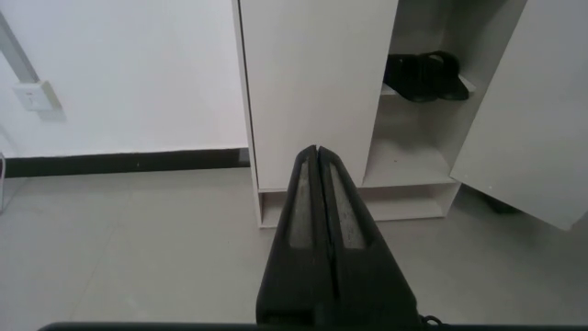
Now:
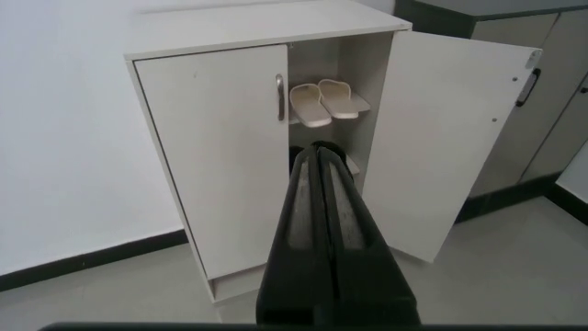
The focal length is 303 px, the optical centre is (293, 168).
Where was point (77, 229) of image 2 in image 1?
[138, 121]
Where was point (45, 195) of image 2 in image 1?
[113, 70]
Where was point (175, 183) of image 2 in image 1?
[249, 14]
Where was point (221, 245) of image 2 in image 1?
[287, 139]
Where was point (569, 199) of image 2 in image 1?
out of view
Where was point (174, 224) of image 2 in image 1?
[237, 142]
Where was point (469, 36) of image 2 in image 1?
out of view
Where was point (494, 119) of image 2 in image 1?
out of view
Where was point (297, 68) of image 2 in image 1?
out of view
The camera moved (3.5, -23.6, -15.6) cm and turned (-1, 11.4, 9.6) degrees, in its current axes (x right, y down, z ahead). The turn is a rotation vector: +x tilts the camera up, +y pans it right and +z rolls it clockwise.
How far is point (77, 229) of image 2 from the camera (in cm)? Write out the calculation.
In image 1: (138, 121)
Lens distortion: small
Without the rotation = (138, 121) rotated by (1, -11.4, -9.6) degrees = (44, 144)
Shift in y = 144 - 229 = -85 px
Pixels from centre = 144 - 168 = -24 px
Depth = (focal length · move down - pixels from centre · move ahead) / shift = (303 · (-23.6) - (-24) · (-15.6)) / (-85) = (-7150.8 - 374.4) / (-85) = -7525.2 / (-85) = 88.5 cm
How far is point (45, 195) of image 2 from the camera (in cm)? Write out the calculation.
In image 1: (113, 70)
Lens distortion: small
Without the rotation = (113, 70) rotated by (1, -11.4, -9.6) degrees = (0, 90)
Shift in y = 90 - 195 = -105 px
Pixels from centre = 90 - 168 = -78 px
Depth = (focal length · move down - pixels from centre · move ahead) / shift = (303 · (-23.6) - (-78) · (-15.6)) / (-105) = (-7150.8 - 1216.8) / (-105) = -8367.6 / (-105) = 79.7 cm
